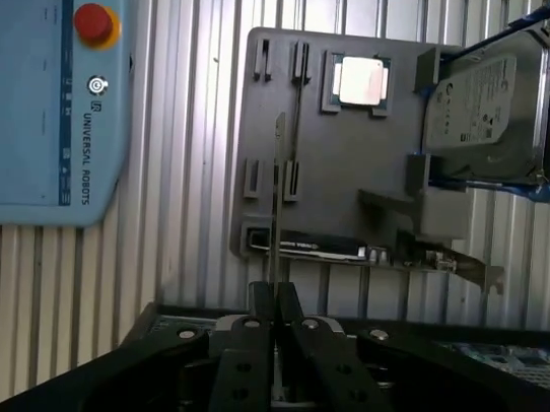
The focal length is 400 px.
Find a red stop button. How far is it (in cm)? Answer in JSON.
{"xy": [93, 23], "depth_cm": 32.0}
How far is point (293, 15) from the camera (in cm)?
38.3
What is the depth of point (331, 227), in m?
0.380
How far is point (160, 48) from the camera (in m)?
0.382
